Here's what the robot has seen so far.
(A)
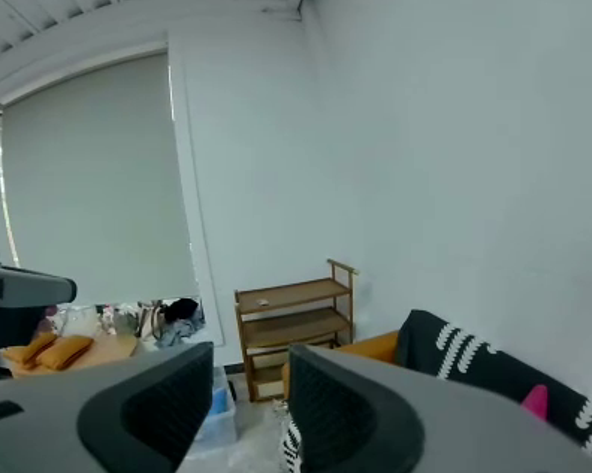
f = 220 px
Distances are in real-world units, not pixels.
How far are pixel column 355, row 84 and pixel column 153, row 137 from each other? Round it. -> 1.4 meters
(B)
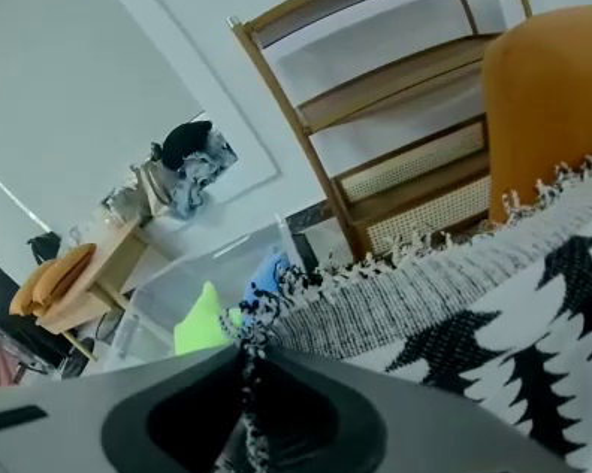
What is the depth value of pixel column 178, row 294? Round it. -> 0.8 meters
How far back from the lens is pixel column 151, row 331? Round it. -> 0.7 meters
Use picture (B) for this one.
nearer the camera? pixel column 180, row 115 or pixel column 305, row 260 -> Pixel column 305, row 260
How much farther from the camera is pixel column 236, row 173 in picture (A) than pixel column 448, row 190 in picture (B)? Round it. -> 0.9 meters
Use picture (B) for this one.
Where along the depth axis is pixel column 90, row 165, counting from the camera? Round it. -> 0.9 meters
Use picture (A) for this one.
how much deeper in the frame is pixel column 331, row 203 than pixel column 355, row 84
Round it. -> 0.4 meters
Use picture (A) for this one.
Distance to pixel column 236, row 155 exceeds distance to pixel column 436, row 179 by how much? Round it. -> 0.5 meters
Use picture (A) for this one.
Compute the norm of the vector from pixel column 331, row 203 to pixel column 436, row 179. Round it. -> 0.8 meters
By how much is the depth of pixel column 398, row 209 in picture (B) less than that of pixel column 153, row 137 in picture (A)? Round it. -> 0.8 meters
